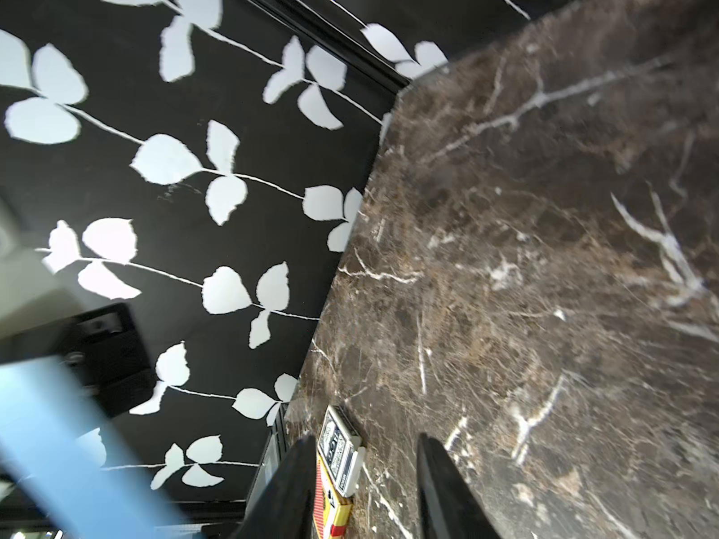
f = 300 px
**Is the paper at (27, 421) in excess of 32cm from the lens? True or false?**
False.

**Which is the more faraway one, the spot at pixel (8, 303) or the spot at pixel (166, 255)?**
The spot at pixel (166, 255).

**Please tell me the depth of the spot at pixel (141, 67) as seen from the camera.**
50cm.

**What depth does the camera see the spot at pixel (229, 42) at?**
53cm.

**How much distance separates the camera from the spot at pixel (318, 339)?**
64cm.

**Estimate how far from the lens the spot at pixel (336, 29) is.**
55cm.

